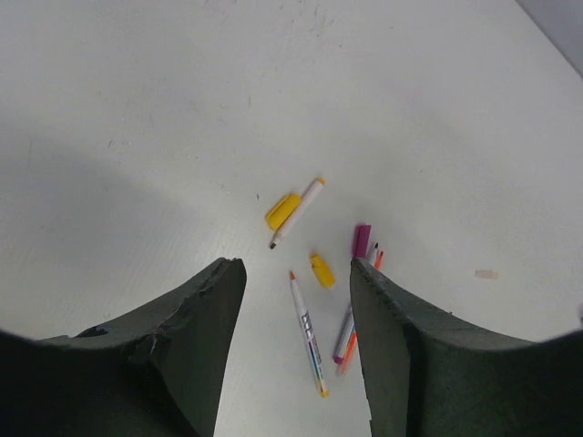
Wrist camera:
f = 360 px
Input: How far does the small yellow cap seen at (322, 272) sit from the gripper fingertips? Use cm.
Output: about 21.4 cm
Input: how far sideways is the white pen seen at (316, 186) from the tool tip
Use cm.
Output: right 2.2 cm
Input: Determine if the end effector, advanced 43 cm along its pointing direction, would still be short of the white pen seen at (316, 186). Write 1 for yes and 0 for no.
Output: 0
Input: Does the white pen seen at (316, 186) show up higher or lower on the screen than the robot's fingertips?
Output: higher
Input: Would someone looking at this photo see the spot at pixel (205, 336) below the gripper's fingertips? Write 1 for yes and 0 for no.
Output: 1
